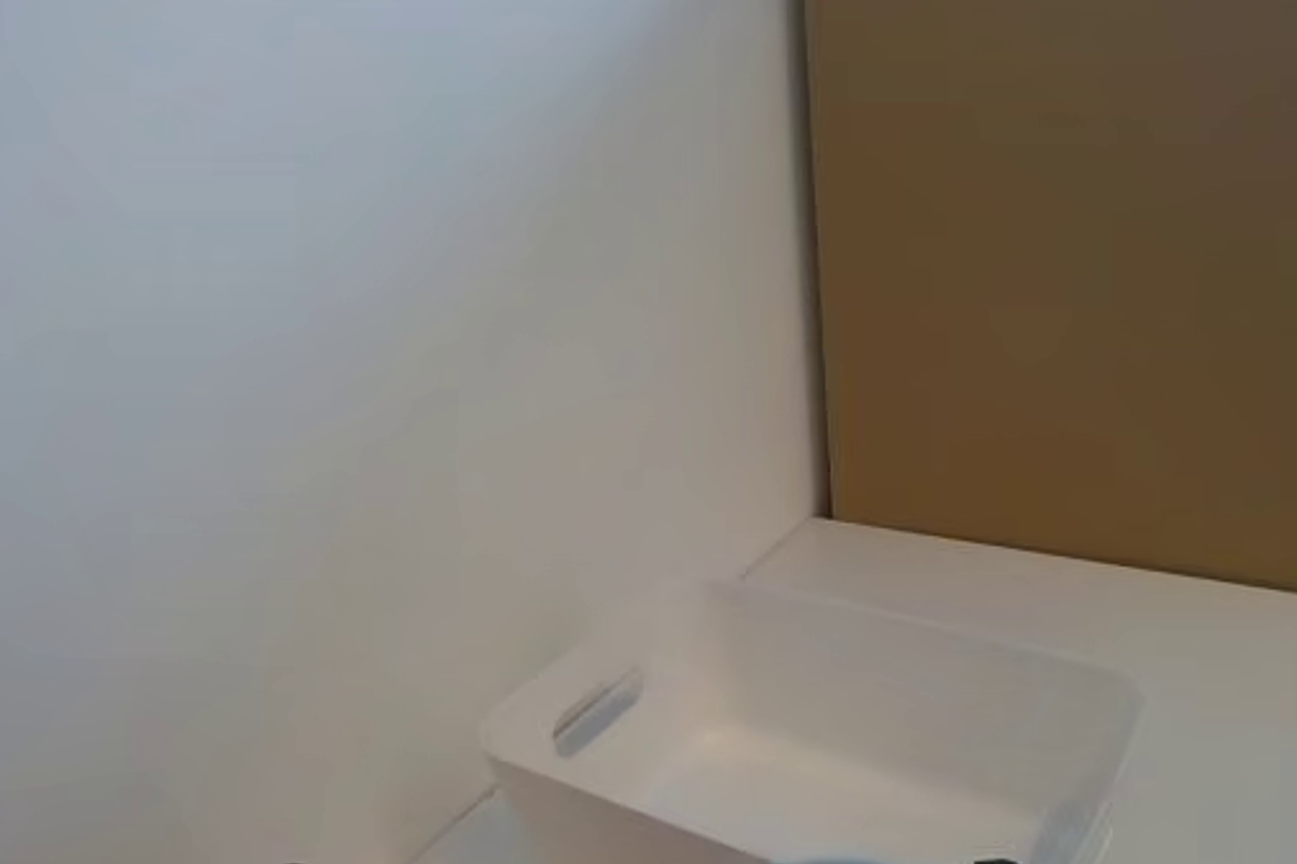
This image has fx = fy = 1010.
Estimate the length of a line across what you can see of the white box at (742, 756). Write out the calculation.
Real span ≈ 31.6 cm
Edge pixels: (494, 765), (1126, 744)
Span in the image = sqrt((1126 - 494)^2 + (765 - 744)^2) = 632 px
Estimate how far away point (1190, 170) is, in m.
0.685
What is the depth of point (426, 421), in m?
0.550
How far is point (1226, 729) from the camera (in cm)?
64.4
